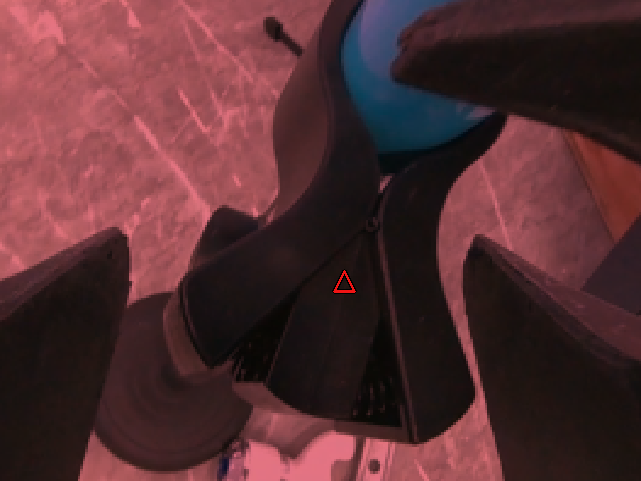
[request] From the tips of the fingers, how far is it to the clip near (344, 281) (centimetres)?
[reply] 4.1 centimeters
